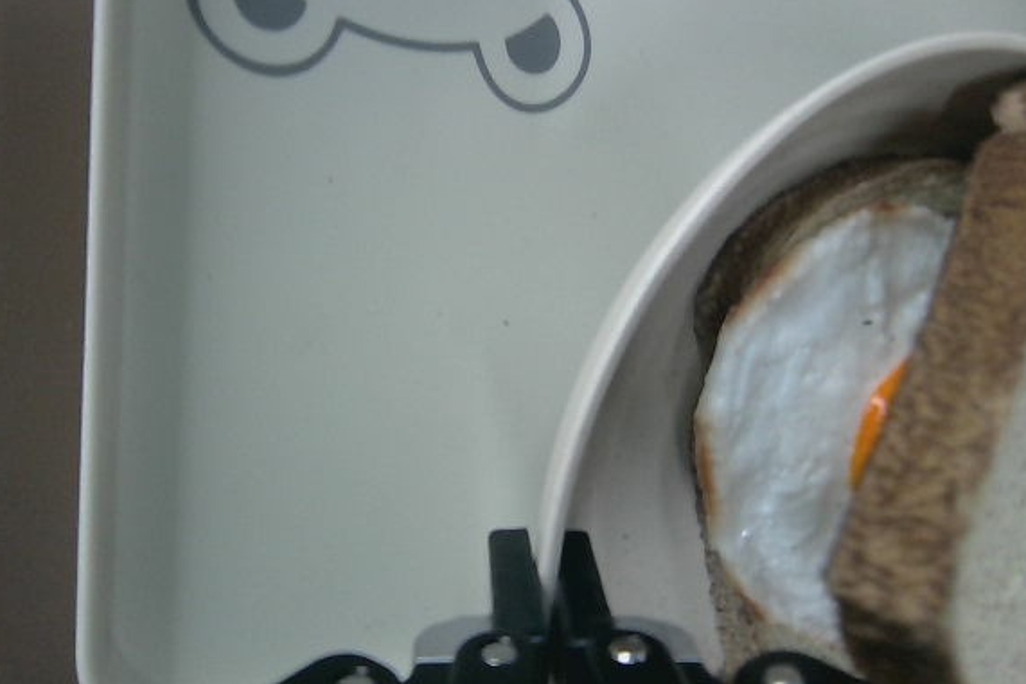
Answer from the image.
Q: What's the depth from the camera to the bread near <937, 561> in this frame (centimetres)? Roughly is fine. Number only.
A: 15
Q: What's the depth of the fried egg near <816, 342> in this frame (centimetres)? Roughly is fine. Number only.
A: 17
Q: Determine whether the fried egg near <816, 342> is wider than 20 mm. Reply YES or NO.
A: YES.
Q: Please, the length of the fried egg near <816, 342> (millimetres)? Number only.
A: 84
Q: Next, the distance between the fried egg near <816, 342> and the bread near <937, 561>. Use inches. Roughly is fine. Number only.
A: 2
